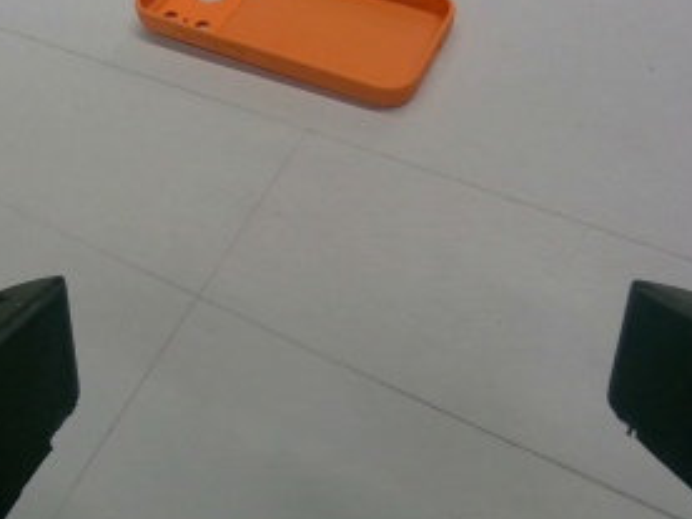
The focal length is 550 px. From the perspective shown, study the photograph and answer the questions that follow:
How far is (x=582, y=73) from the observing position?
0.263m

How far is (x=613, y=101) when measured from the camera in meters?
0.255

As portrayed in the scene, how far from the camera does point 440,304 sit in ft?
0.672

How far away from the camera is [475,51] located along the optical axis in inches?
10.67

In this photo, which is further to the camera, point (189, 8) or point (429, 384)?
point (189, 8)

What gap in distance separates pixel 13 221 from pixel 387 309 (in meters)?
0.164

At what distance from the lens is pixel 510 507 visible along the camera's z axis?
0.171m

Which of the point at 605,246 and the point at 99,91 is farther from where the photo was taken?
the point at 99,91

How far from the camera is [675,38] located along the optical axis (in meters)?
0.274

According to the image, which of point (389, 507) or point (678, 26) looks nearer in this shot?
point (389, 507)

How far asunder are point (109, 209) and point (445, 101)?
158 millimetres

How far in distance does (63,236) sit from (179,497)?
11.9 cm

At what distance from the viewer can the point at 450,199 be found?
8.97 inches

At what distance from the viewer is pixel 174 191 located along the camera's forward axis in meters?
0.230

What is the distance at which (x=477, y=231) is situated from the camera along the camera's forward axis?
0.220m

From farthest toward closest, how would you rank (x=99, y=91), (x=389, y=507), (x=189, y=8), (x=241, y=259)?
(x=189, y=8), (x=99, y=91), (x=241, y=259), (x=389, y=507)

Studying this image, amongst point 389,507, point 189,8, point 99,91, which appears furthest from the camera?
point 189,8

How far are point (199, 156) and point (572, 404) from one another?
0.177m

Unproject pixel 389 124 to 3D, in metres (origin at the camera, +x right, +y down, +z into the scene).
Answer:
(0.019, -0.061, 0.248)

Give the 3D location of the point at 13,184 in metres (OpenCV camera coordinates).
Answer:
(-0.151, -0.034, 0.232)

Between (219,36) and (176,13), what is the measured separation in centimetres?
4.1

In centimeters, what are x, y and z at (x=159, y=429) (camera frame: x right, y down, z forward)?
(-6.5, 5.9, 18.1)

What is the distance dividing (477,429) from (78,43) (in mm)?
270
